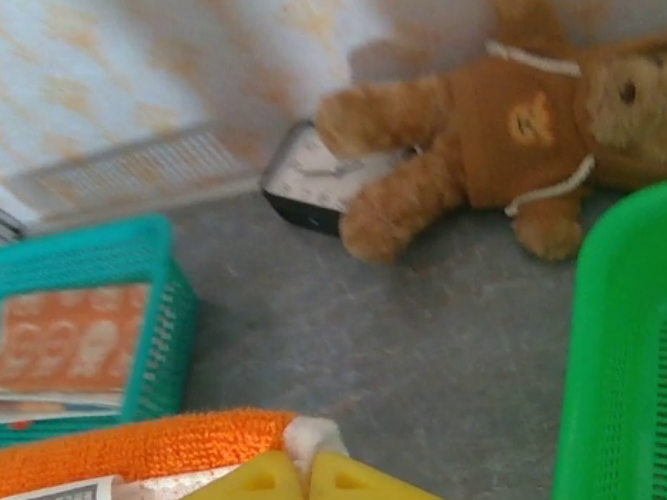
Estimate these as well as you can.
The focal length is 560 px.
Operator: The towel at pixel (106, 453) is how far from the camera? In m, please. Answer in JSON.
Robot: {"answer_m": 0.103}
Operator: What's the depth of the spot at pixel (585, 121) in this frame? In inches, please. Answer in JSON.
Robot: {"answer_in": 16.3}
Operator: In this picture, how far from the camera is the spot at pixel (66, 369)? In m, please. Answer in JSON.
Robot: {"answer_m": 0.550}
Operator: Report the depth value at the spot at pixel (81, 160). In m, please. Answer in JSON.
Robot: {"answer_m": 0.676}
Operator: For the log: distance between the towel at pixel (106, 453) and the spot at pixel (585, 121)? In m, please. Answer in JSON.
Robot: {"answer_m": 0.406}
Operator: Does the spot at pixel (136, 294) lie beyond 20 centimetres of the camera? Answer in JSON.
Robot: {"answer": true}
